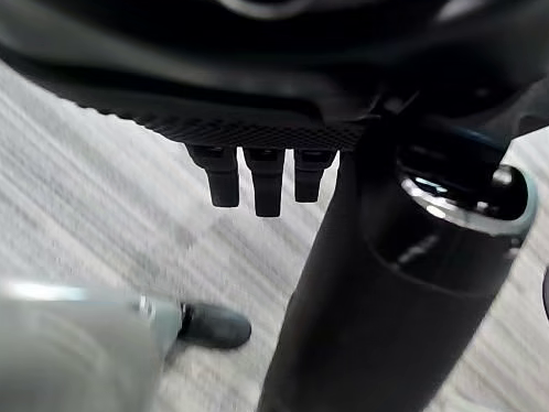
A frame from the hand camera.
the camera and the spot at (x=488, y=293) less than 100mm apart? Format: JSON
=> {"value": true}
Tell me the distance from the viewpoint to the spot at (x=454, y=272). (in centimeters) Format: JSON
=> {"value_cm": 6.3}
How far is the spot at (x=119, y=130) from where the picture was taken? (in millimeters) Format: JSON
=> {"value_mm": 585}
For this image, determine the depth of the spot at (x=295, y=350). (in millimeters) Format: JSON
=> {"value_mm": 95}
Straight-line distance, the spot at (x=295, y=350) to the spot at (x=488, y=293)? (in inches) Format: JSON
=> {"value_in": 2.1}
